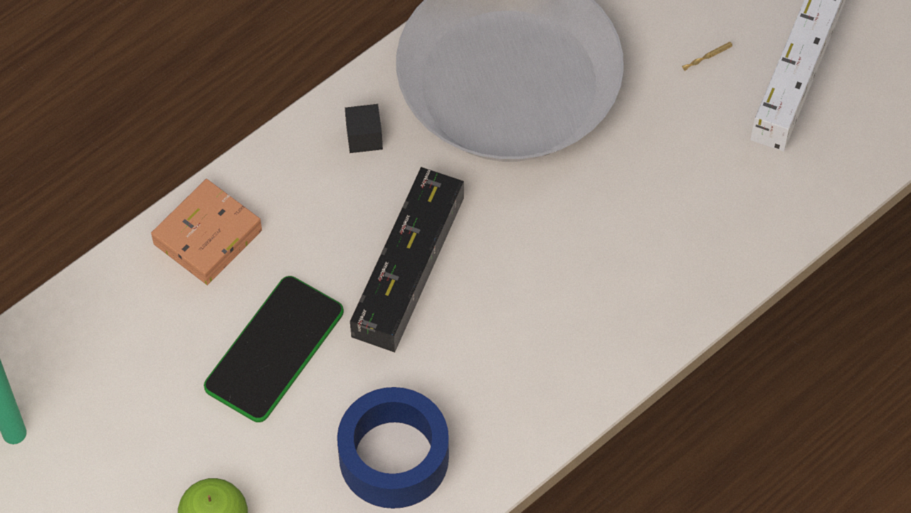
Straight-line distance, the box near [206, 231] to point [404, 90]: 0.26 m.
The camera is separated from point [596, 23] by 2.63 m.
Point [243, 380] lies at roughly 2.45 m from the camera.
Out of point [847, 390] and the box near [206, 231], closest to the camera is the box near [206, 231].
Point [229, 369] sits 2.46 m from the camera.
